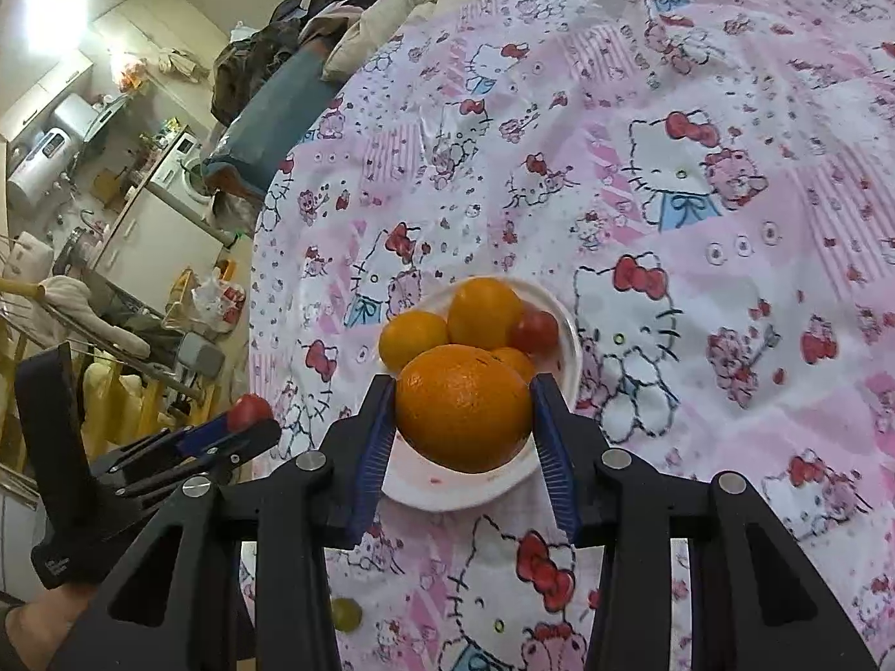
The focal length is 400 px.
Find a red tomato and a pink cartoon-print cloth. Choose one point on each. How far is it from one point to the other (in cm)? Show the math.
Red tomato: at (535, 334), depth ≈ 27.2 cm
Pink cartoon-print cloth: at (732, 144), depth ≈ 26.0 cm
Offset in the image plane ≈ 22.8 cm
Depth offset = 27.2 - 26.0 = 1.2 cm
Distance = √(offset in the image plane² + depth offset²) = √(22.8² + 1.2²) = 22.8 cm
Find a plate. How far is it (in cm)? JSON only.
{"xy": [416, 482], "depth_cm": 26.7}
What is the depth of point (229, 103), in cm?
79.4
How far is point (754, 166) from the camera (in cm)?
23.4
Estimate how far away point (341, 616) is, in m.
0.223
